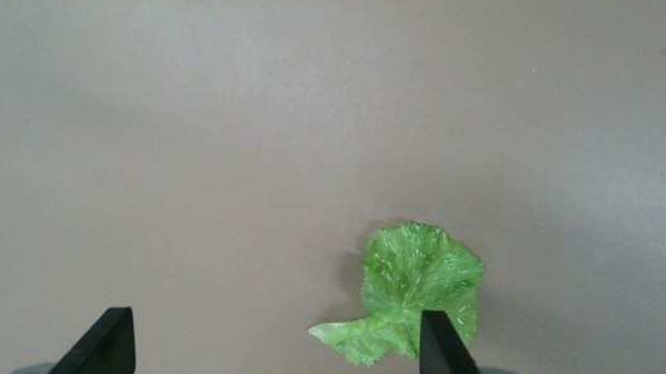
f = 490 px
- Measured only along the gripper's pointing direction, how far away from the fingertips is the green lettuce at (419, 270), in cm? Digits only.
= 27.7
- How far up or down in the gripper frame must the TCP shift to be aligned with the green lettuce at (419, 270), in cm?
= down by 7.0
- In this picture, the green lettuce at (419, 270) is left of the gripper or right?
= right
